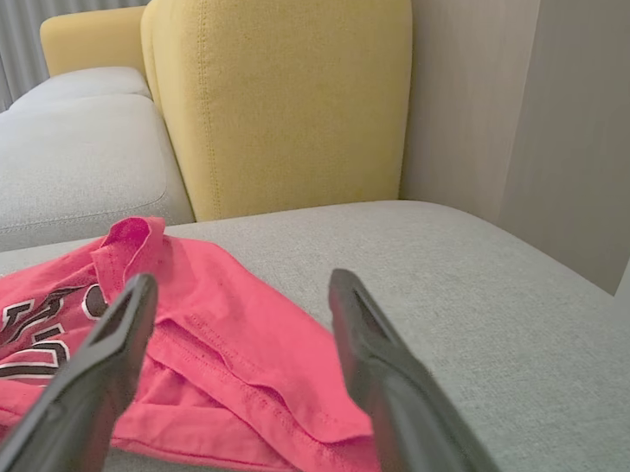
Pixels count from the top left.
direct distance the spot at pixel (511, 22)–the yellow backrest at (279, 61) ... 24 centimeters
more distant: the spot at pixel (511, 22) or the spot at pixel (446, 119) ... the spot at pixel (446, 119)
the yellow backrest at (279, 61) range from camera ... 52 centimeters
